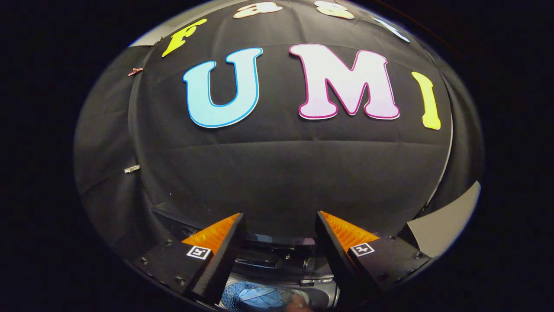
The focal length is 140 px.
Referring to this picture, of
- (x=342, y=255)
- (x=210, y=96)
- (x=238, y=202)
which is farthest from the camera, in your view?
(x=238, y=202)

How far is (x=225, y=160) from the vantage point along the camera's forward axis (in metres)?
0.46

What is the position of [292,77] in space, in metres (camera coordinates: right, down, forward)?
(0.033, -0.289, 0.355)

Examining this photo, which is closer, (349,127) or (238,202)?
(349,127)

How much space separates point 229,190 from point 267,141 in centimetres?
25.4

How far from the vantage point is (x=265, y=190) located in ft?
1.57

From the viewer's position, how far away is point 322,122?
0.39 m

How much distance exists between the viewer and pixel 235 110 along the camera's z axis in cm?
40.5

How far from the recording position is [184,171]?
1.620 feet

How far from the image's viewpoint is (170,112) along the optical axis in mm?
423

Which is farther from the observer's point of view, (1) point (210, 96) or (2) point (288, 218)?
(2) point (288, 218)

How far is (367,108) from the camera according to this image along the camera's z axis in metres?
0.36

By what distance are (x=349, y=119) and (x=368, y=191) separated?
0.980ft

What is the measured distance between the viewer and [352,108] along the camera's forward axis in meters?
0.36

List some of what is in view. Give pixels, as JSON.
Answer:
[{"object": "pale grey panel", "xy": [446, 221]}]

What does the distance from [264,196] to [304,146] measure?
0.24 metres

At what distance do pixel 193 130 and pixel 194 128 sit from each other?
0.042 feet

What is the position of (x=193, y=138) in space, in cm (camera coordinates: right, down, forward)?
(-32.4, -9.8, 44.7)
